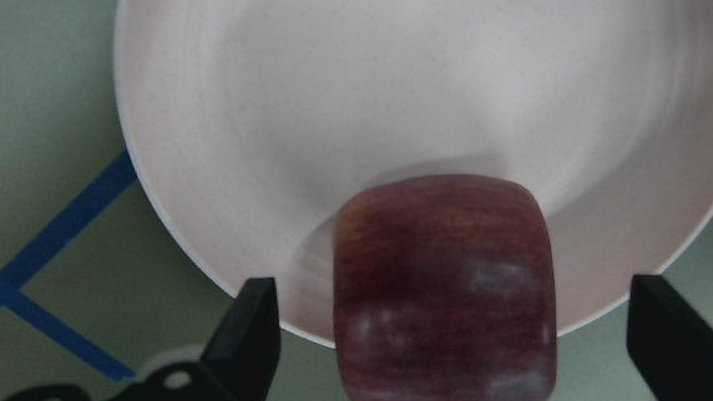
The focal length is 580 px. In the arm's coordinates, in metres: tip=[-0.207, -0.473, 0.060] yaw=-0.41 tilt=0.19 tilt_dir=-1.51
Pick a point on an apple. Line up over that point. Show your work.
Apple: at (443, 311)
Going straight down, the gripper lands at: (451, 295)
Error right in the picture ≈ -0.004 m
Error up in the picture ≈ 0.001 m
Picture right, in the arm's axes = (cos(yaw), sin(yaw)) = (cos(-0.41), sin(-0.41)) = (0.917, -0.399)
Picture up, in the arm's axes = (-sin(yaw), cos(yaw)) = (0.399, 0.917)
Move = error right × picture right + error up × picture up = -0.004 × (0.917, -0.399) + 0.001 × (0.399, 0.917) = (-0.003, 0.003) m
Goal = tip + move = (-0.207, -0.473) + (-0.003, 0.003) = (-0.210, -0.470) m
Distance to move = √((-0.003)² + 0.003²) = 0.004 m
Lined up already (within 0.02 m)? 0.004 < 0.02, so yes
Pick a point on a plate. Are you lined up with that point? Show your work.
Plate: at (436, 44)
Going straight down, the gripper lands at: (451, 295)
Error right in the picture ≈ 0.004 m
Error up in the picture ≈ 0.057 m
Picture right, in the arm's axes = (cos(yaw), sin(yaw)) = (cos(-0.41), sin(-0.41)) = (0.917, -0.399)
Picture up, in the arm's axes = (-sin(yaw), cos(yaw)) = (0.399, 0.917)
Move = error right × picture right + error up × picture up = 0.004 × (0.917, -0.399) + 0.057 × (0.399, 0.917) = (0.026, 0.051) m
Goal = tip + move = (-0.207, -0.473) + (0.026, 0.051) = (-0.181, -0.422) m
Distance to move = √(0.026² + 0.051²) = 0.057 m
Lined up (within 0.02 m)? 0.057 ≥ 0.02, so no
